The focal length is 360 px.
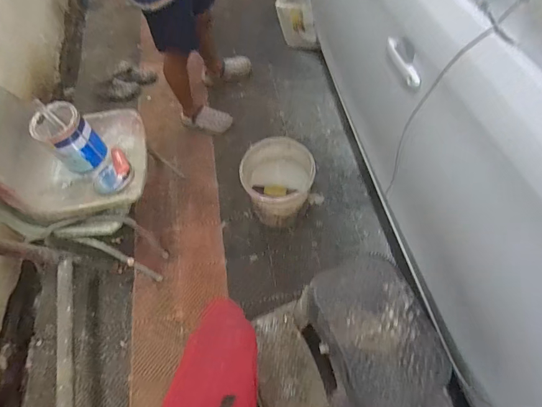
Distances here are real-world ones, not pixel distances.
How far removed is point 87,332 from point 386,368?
3.982ft

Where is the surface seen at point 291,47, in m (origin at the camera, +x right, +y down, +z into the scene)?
(0.124, -0.929, 2.124)

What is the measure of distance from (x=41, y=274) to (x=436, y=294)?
68.07 inches

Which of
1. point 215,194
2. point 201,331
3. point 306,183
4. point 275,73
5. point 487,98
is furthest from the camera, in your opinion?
point 275,73

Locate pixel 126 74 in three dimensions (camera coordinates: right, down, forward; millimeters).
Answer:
(-858, -766, 2114)

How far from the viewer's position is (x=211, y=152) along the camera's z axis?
1889mm

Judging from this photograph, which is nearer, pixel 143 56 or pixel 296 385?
pixel 296 385

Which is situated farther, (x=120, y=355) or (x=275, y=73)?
(x=275, y=73)

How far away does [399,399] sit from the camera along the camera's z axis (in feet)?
2.543

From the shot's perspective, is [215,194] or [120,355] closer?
[120,355]

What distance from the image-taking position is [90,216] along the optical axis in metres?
1.268

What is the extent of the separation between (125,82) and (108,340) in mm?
1391

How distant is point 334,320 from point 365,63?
0.983 metres

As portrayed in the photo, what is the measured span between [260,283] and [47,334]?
93.0 centimetres

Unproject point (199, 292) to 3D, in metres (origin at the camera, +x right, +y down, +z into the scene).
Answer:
(-0.307, 0.382, 1.524)

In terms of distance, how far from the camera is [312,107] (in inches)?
77.26

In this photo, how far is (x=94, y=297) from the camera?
1.521m

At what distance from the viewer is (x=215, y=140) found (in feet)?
6.785

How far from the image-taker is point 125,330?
4.796 feet

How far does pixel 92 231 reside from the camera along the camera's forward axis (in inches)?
50.90

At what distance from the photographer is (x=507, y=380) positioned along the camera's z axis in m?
0.802

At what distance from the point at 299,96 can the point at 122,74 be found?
1.065 meters

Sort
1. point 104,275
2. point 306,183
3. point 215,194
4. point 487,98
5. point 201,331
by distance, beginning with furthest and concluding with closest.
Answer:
point 215,194
point 104,275
point 306,183
point 487,98
point 201,331
